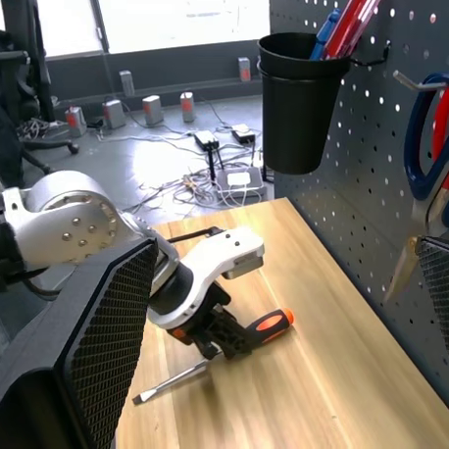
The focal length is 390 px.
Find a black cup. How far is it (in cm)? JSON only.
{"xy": [299, 85], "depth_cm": 34.3}
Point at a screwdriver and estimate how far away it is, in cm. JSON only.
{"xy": [274, 324], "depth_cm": 41.6}
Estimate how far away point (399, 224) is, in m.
0.382
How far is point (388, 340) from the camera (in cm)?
42.1
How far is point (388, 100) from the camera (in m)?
0.355
